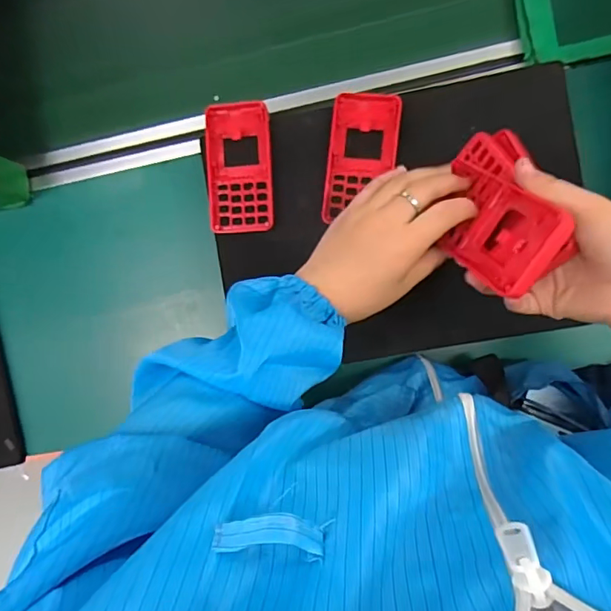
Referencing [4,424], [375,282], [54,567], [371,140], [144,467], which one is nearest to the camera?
[54,567]

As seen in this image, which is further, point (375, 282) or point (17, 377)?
point (17, 377)

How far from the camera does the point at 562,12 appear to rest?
0.495 metres

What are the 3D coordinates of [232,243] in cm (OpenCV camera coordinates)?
(-7.3, -6.2, 48.7)

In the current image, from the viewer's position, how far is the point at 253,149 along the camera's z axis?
48.1cm

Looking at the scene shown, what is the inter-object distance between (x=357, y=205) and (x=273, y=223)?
0.132 m

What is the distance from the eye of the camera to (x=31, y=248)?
0.623 meters

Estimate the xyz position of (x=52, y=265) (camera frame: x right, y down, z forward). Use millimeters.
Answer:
(-338, -54, 650)

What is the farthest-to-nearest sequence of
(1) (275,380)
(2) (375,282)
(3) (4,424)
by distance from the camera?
(3) (4,424) > (2) (375,282) > (1) (275,380)

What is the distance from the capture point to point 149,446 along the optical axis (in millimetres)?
279

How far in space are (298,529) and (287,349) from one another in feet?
0.470

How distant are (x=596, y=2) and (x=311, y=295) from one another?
42.8 centimetres

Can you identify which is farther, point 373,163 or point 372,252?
point 373,163

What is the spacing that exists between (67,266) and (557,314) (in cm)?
60.6

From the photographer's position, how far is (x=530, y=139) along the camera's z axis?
1.524 feet

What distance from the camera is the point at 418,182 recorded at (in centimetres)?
35.4

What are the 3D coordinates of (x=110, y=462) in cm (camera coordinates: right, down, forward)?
(-10.7, 8.7, 26.9)

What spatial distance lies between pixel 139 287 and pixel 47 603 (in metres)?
0.616

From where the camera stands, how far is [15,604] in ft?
0.651

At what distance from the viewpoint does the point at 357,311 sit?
364mm

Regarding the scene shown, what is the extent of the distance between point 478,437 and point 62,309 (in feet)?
1.937

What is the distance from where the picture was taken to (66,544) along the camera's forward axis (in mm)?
224

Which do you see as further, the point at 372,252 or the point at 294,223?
the point at 294,223
